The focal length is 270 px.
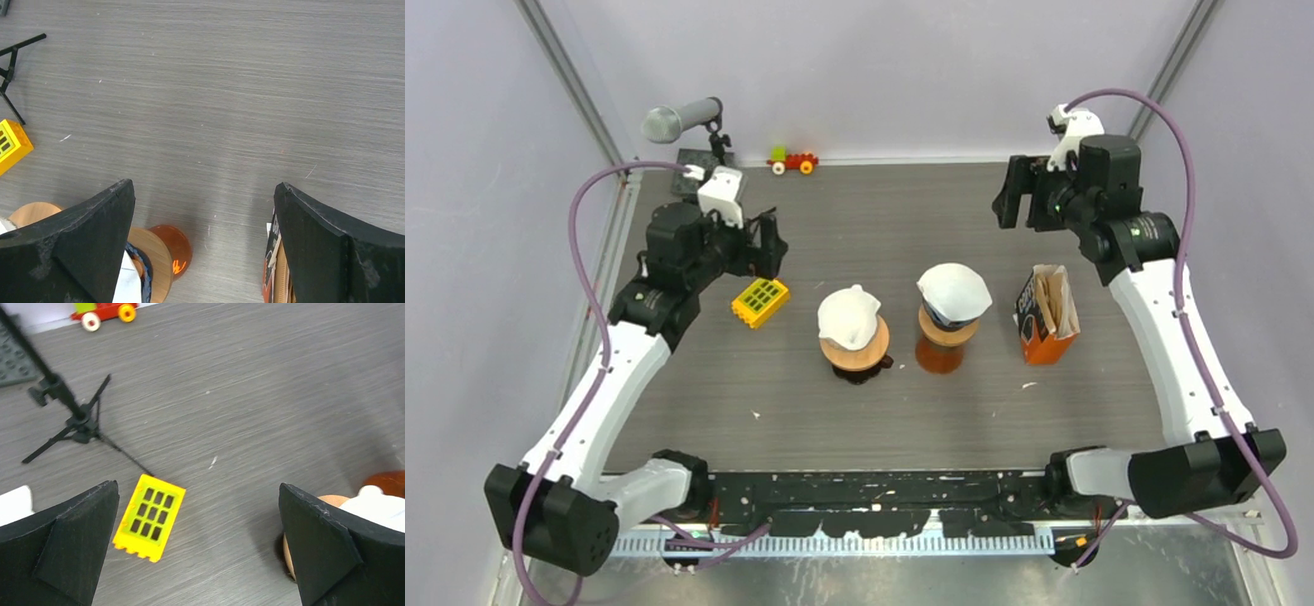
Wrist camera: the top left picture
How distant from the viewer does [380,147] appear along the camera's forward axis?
412mm

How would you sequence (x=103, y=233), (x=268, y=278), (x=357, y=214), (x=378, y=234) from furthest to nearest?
1. (x=357, y=214)
2. (x=268, y=278)
3. (x=103, y=233)
4. (x=378, y=234)

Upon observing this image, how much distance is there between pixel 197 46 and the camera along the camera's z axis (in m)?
0.50

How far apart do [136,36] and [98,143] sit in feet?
0.70

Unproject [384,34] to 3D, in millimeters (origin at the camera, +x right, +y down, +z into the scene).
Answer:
(301, -194, 443)

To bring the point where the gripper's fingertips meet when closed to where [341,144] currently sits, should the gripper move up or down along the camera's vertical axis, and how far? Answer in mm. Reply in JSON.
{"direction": "up", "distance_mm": 31}

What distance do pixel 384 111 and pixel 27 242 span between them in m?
0.49

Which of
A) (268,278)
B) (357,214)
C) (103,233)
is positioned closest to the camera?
(103,233)

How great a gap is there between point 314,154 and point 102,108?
378 mm

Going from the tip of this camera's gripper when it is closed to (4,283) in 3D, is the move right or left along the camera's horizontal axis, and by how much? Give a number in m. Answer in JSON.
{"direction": "left", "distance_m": 0.042}

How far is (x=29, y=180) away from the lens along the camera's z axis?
0.51 metres

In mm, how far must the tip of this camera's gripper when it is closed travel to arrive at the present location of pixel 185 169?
311

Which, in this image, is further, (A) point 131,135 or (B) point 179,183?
(A) point 131,135

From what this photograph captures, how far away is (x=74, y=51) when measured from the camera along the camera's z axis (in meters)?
0.54

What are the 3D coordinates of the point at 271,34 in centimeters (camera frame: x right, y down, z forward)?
(12.1, -20.5, 47.7)

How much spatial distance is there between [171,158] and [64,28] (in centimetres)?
35.4

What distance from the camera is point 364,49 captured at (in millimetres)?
444

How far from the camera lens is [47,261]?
0.07 m

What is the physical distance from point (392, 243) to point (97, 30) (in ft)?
1.96

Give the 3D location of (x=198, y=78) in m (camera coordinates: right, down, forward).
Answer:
(-0.007, -0.129, 0.485)

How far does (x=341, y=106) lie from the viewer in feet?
1.42

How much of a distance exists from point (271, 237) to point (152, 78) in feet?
1.11

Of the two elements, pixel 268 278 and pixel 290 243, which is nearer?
pixel 290 243

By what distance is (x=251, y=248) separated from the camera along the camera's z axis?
0.42 m

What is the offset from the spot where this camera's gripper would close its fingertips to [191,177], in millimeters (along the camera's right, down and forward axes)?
(-19, 24, 306)

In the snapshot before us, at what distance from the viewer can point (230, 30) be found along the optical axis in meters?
0.49

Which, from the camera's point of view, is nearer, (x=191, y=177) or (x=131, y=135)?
(x=191, y=177)
